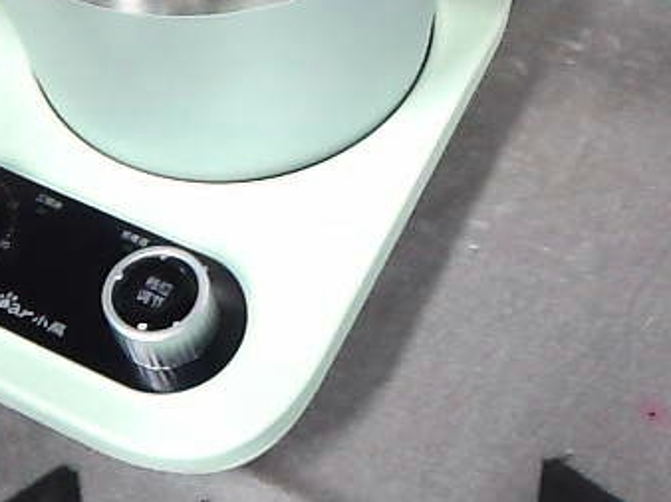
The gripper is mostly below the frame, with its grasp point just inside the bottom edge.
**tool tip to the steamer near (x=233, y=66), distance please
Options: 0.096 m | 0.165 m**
0.165 m

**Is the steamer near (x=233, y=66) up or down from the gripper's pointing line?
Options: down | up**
up

